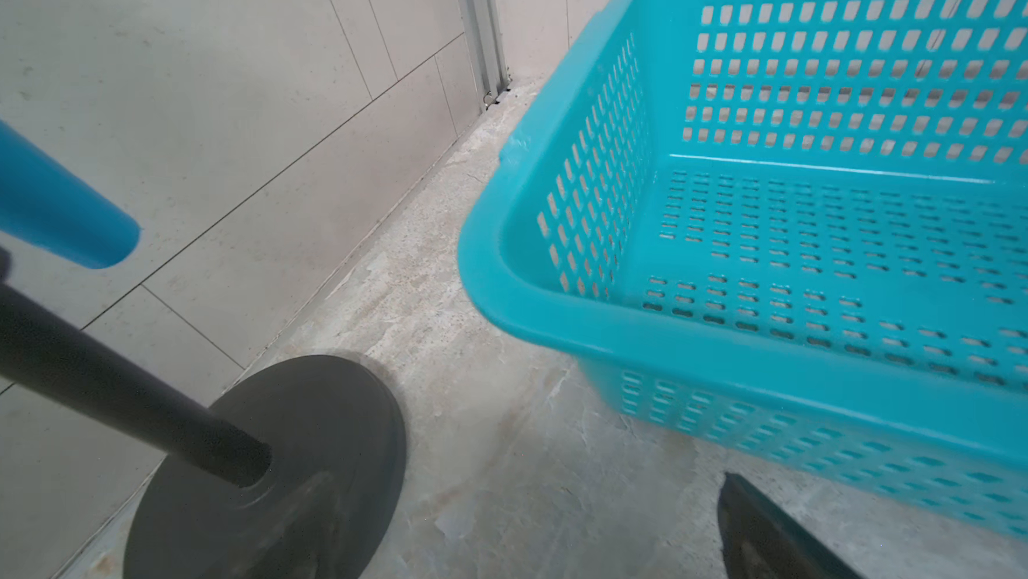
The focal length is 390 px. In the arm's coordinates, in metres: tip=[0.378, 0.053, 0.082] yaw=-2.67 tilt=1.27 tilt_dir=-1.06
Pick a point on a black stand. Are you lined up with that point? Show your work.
Black stand: at (309, 495)
Spot straight below the gripper: (552, 554)
Error right in the image ≈ -0.046 m
Error up in the image ≈ -0.006 m (measured in the arm's xy plane; from this camera angle, the point appears above the landing spot)
Image right, in the arm's axes = (cos(yaw), sin(yaw)) = (cos(-2.67), sin(-2.67)) = (-0.891, -0.454)
Image up, in the arm's axes = (-sin(yaw), cos(yaw)) = (0.454, -0.891)
Move = error right × image right + error up × image up = -0.046 × (-0.891, -0.454) + (-0.006) × (0.454, -0.891) = (0.038, 0.026) m
Goal = tip + move = (0.378, 0.053) + (0.038, 0.026) = (0.416, 0.079) m
Length of the move = √(0.038² + 0.026²) = 0.046 m
Lined up (within 0.02 m)? 0.046 ≥ 0.02, so no
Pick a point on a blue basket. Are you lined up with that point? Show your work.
Blue basket: at (788, 212)
Spot straight below the gripper: (552, 554)
Error right in the image ≈ 0.150 m
Error up in the image ≈ 0.154 m
Image right, in the arm's axes = (cos(yaw), sin(yaw)) = (cos(-2.67), sin(-2.67)) = (-0.891, -0.454)
Image up, in the arm's axes = (-sin(yaw), cos(yaw)) = (0.454, -0.891)
Move = error right × image right + error up × image up = 0.150 × (-0.891, -0.454) + 0.154 × (0.454, -0.891) = (-0.064, -0.205) m
Goal = tip + move = (0.378, 0.053) + (-0.064, -0.205) = (0.314, -0.152) m
Length of the move = √((-0.064)² + (-0.205)²) = 0.215 m
Lined up (within 0.02 m)? 0.215 ≥ 0.02, so no
